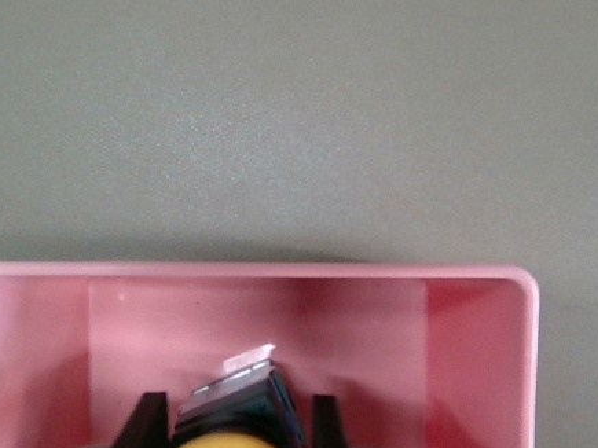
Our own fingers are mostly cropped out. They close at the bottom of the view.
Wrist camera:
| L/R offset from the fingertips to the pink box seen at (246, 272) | 0.3 cm right |
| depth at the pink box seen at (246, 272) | 14.1 cm |
